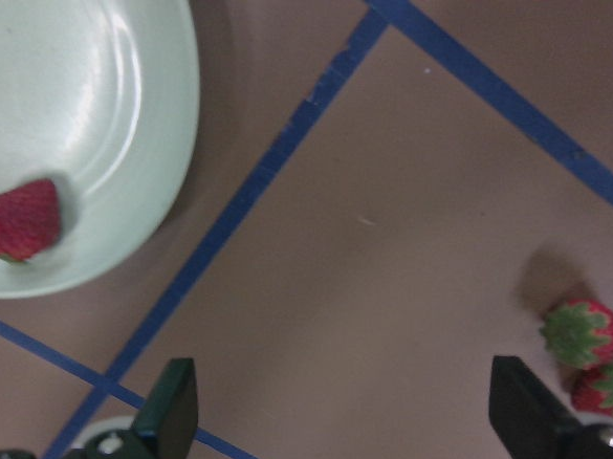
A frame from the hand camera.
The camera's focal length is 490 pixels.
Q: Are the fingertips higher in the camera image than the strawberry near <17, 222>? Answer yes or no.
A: No
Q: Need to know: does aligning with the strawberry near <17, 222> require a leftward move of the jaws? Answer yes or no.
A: Yes
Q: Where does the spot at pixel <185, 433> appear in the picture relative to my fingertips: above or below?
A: Below
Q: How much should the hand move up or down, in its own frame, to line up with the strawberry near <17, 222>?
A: Up 1.6 in
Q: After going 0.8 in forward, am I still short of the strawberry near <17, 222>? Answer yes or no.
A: Yes
